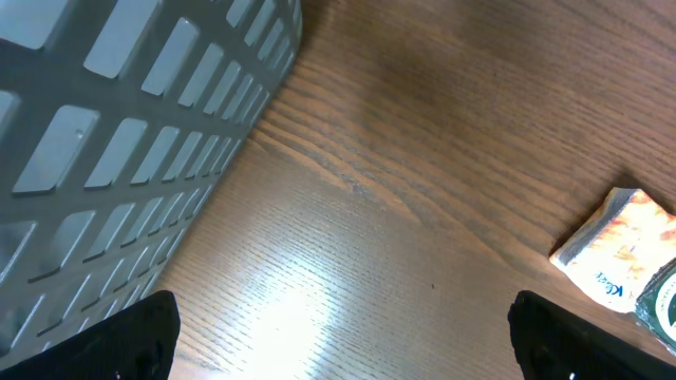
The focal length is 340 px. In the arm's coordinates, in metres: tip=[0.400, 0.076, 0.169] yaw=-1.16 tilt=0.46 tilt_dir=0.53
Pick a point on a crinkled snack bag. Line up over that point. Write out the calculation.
Crinkled snack bag: at (620, 247)
Where the gripper would land: (352, 232)
Offset right in the picture ≈ 0.185 m
Offset up in the picture ≈ -0.003 m
Picture right, in the arm's axes = (cos(yaw), sin(yaw)) = (cos(-1.16), sin(-1.16)) = (0.399, -0.917)
Picture up, in the arm's axes = (-sin(yaw), cos(yaw)) = (0.917, 0.399)
Move = offset right × picture right + offset up × picture up = 0.185 × (0.399, -0.917) + (-0.003) × (0.917, 0.399) = (0.071, -0.171) m
New position = tip + move = (0.400, 0.076) + (0.071, -0.171) = (0.471, -0.095) m
Distance to move = √(0.071² + (-0.171)²) = 0.185 m
Lined up to begin with (within 0.02 m)? 0.185 ≥ 0.02, so no
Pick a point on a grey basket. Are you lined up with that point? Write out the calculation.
Grey basket: at (142, 78)
Where the gripper would land: (352, 232)
Offset right in the picture ≈ -0.069 m
Offset up in the picture ≈ 0.070 m
Picture right, in the arm's axes = (cos(yaw), sin(yaw)) = (cos(-1.16), sin(-1.16)) = (0.399, -0.917)
Picture up, in the arm's axes = (-sin(yaw), cos(yaw)) = (0.917, 0.399)
Move = offset right × picture right + offset up × picture up = -0.069 × (0.399, -0.917) + 0.070 × (0.917, 0.399) = (0.037, 0.091) m
New position = tip + move = (0.400, 0.076) + (0.037, 0.091) = (0.437, 0.167) m
Distance to move = √(0.037² + 0.091²) = 0.098 m
Lined up (within 0.02 m)? 0.098 ≥ 0.02, so no
